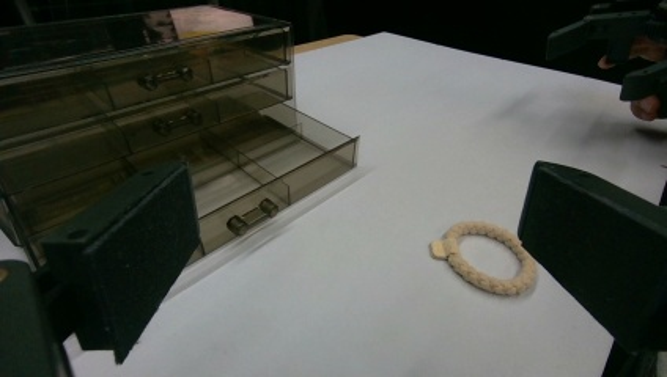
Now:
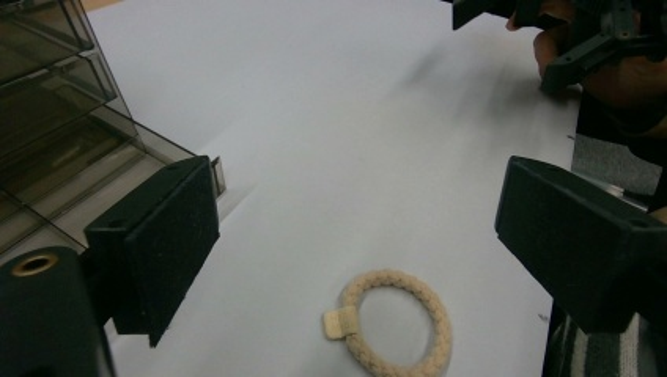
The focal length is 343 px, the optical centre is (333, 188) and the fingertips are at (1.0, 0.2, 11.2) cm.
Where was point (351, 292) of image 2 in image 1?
[453, 230]
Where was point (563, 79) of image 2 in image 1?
[641, 88]
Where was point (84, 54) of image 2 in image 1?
[282, 67]
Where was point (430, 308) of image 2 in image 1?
[517, 252]
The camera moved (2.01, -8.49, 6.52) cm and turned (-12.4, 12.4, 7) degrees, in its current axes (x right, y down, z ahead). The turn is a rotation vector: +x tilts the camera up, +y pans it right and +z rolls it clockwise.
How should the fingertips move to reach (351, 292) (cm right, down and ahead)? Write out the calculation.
In image 1: (453, 230)
Lens distortion: small
Without the rotation = (453, 230) rotated by (12.4, -12.4, -7) degrees = (374, 145)
Disparity in y = 145 − 292 = -147 px
Pixels from centre = 145 − 188 = -43 px
Depth = (focal length × move down − pixels from centre × move ahead) ÷ disparity = (343 × (-8.49) − (-43) × 6.52) ÷ (-147) = (-2912.07 − (-280.36)) ÷ (-147) = -2631.71 ÷ (-147) = 17.9 cm
Right of the camera = (x − centre x) × depth ÷ focal length = (351 − 333) × 17.9 ÷ 343 = 0.9 cm
Down from the camera = (y − centre y) × depth ÷ focal length = (292 − 188) × 17.9 ÷ 343 = 5.4 cm
Offset = (right, down, depth) − fingertips = (0.9, 5.4, 17.9) − (1.0, 0.2, 11.2) = (-0.1, 5.2, 6.7) cm
Is that point where the fingertips would close? no
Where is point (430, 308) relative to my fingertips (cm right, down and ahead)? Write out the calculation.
In image 1: (517, 252)
Lens distortion: small
Without the rotation = (517, 252) rotated by (12.4, -12.4, -7) degrees = (430, 158)
Disparity in y = 158 − 308 = -150 px
Pixels from centre = 158 − 188 = -30 px
Depth = (focal length × move down − pixels from centre × move ahead) ÷ disparity = (343 × (-8.49) − (-30) × 6.52) ÷ (-150) = (-2912.07 − (-195.6)) ÷ (-150) = -2716.47 ÷ (-150) = 18.1 cm
Right of the camera = (x − centre x) × depth ÷ focal length = (430 − 333) × 18.1 ÷ 343 = 5.1 cm
Down from the camera = (y − centre y) × depth ÷ focal length = (308 − 188) × 18.1 ÷ 343 = 6.3 cm
Offset = (right, down, depth) − fingertips = (5.1, 6.3, 18.1) − (1.0, 0.2, 11.2) = (4.1, 6.1, 6.9) cm
Is that point where the fingertips would close? no
